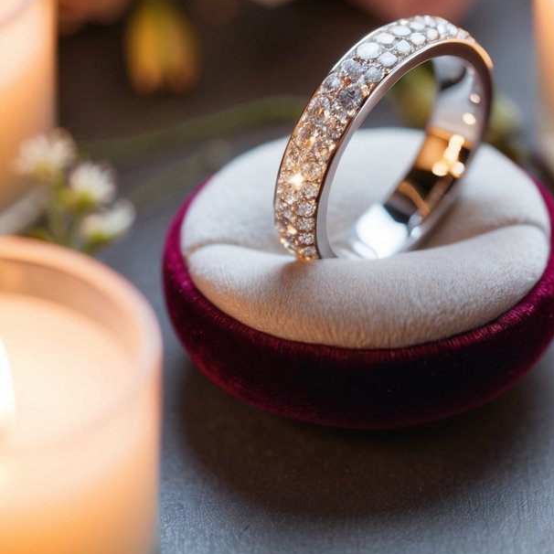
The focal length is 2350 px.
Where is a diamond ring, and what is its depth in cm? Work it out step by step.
Pixel: (354, 109)
Edge pixels: (298, 258), (463, 29)
Apparent span = √((463 - 298)² + (258 - 29)²) = 282 px
True span ≈ 2.4 cm
Depth = focal length · true span / apparent span = 2350 · 2.4 / 282 = 20.0 cm
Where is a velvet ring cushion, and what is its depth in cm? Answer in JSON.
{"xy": [367, 306], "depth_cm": 20.0}
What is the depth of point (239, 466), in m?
0.21
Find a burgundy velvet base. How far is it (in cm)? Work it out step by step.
Pixel: (370, 369)
Edge pixels: (194, 359), (550, 339)
Apparent span = √((550 - 194)² + (359 - 339)²) = 357 px
True span ≈ 3.1 cm
Depth = focal length · true span / apparent span = 2350 · 3.1 / 357 = 20.4 cm
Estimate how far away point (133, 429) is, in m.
0.18
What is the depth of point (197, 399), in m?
0.21
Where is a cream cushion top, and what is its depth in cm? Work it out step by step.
Pixel: (375, 288)
Edge pixels: (185, 255), (548, 248)
Apparent span = √((548 - 185)² + (255 - 248)²) = 363 px
True span ≈ 3.2 cm
Depth = focal length · true span / apparent span = 2350 · 3.2 / 363 = 20.7 cm
